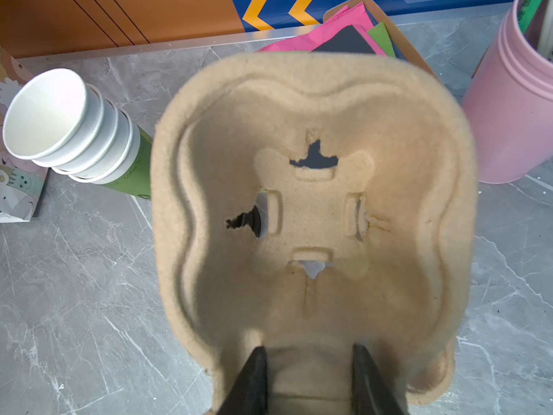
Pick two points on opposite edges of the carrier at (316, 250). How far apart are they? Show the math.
Real size ≈ 10.3 cm
Edge pixels: (155, 250), (472, 250)
Size in pixels = 472 - 155 = 317 px
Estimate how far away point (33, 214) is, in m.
0.418
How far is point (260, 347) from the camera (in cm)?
9.0
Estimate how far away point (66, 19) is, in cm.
47.6
